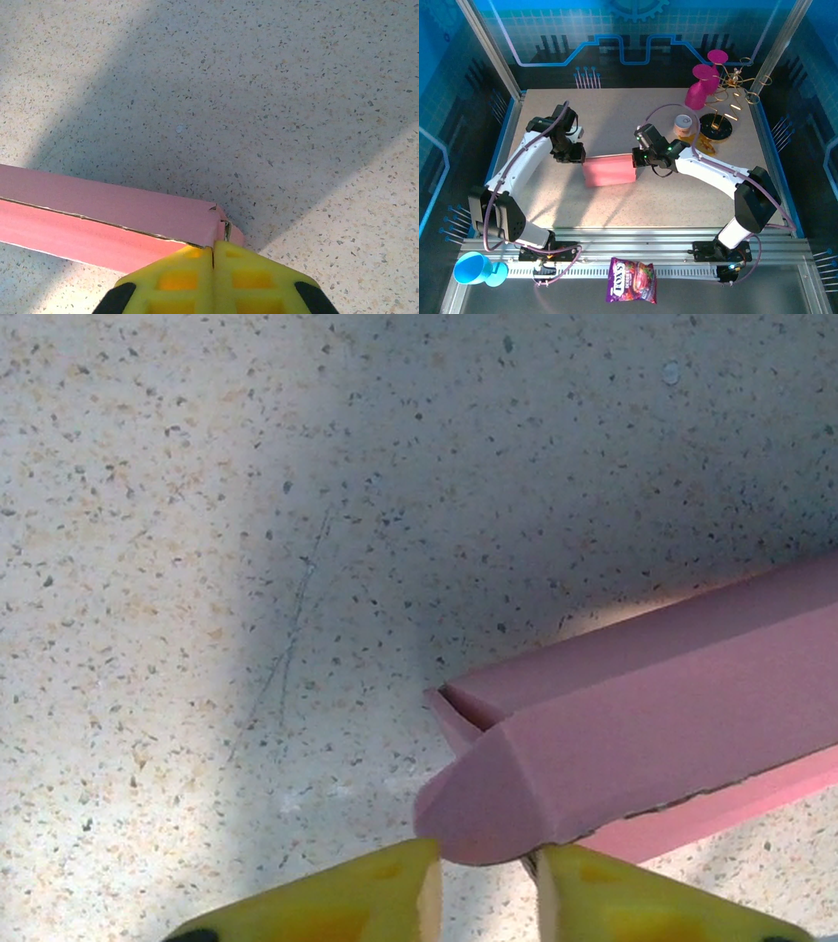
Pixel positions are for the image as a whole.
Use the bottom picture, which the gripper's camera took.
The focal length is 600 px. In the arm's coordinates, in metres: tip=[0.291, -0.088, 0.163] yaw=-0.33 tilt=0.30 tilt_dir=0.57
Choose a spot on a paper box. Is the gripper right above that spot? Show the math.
Paper box: at (727, 685)
Spot straight below the gripper: (481, 848)
Gap right in the image ~ 0.044 m
Gap up in the image ~ 0.025 m
Image right, in the arm's axes = (cos(yaw), sin(yaw)) = (cos(-0.33), sin(-0.33)) = (0.946, -0.324)
Image up, in the arm's axes = (-sin(yaw), cos(yaw)) = (0.324, 0.946)
Move = gap right * image right + gap up * image up = 0.044 * (0.946, -0.324) + 0.025 * (0.324, 0.946) = (0.050, 0.009) m
Goal = tip + move = (0.291, -0.088) + (0.050, 0.009) = (0.341, -0.079) m
Length of the move = sqrt(0.050**2 + 0.009**2) = 0.051 m
Lined up (within 0.02 m)? 0.051 >= 0.02, so no
